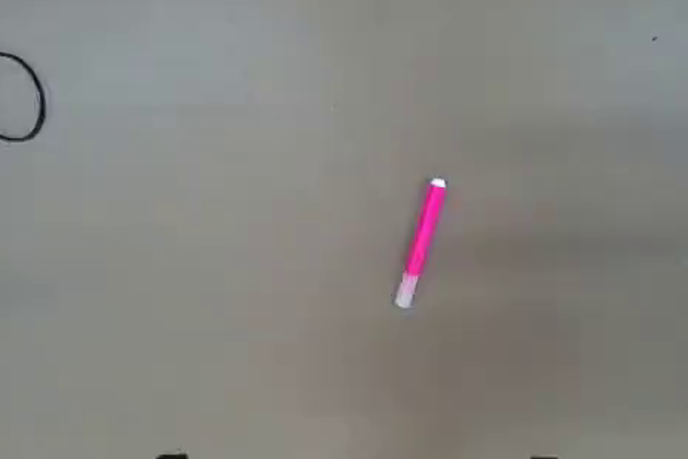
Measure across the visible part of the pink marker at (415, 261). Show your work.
Actual size ≈ 13.4 cm
Edge pixels: (401, 308), (441, 178)
Size in the image = sqrt((441 - 401)^2 + (308 - 178)^2) = 136 px
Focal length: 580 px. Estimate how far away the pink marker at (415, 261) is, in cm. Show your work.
Distance from the camera = focal length * actual size / size in the image = 580 * 13.4 / 136 = 57.1 cm
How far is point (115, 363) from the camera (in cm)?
59.7
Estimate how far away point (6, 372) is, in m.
0.595
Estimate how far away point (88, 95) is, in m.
0.518
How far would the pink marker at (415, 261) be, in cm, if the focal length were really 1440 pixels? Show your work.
Distance from the camera = focal length * actual size / size in the image = 1440 * 13.4 / 136 = 141.9 cm
